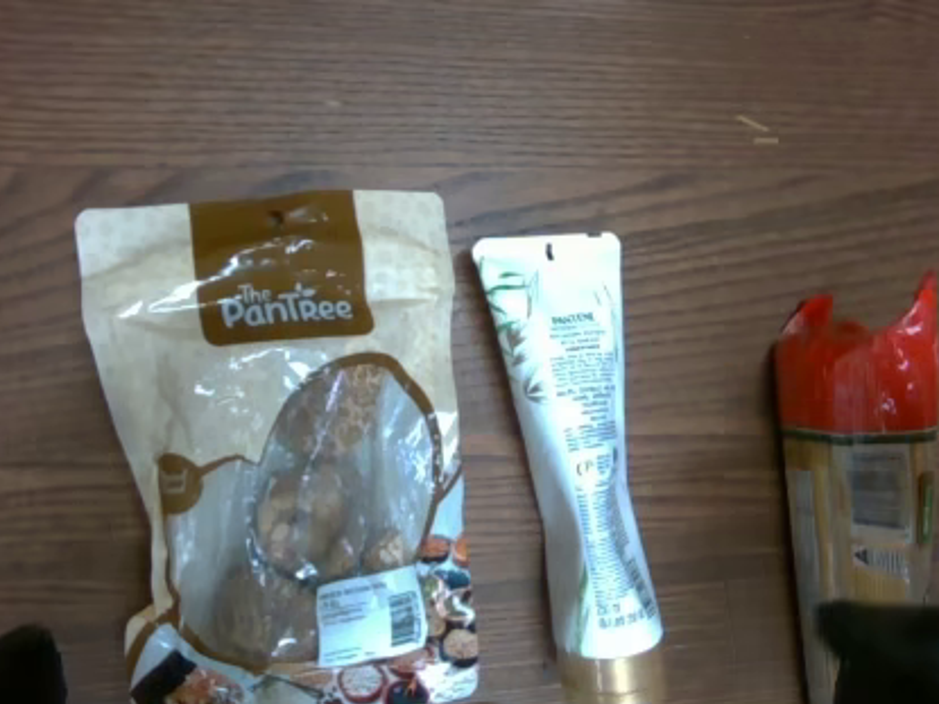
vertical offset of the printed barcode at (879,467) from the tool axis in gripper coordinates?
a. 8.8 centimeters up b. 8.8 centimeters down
b. 8.8 centimeters down
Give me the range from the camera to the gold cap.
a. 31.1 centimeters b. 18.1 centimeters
a. 31.1 centimeters
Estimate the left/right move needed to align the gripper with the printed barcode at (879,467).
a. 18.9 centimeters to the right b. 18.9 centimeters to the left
a. 18.9 centimeters to the right
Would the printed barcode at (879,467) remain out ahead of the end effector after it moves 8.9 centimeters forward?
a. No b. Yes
b. Yes
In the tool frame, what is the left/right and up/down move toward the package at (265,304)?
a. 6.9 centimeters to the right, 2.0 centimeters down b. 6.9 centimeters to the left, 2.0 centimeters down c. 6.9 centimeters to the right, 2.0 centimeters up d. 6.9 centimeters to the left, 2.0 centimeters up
b. 6.9 centimeters to the left, 2.0 centimeters down
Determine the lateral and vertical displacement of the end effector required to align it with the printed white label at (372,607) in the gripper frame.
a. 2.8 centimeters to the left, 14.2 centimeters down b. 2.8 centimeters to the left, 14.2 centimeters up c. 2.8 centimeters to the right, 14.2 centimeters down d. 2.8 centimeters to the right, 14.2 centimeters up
a. 2.8 centimeters to the left, 14.2 centimeters down
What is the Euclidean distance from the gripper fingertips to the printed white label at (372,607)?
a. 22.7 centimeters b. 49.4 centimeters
a. 22.7 centimeters
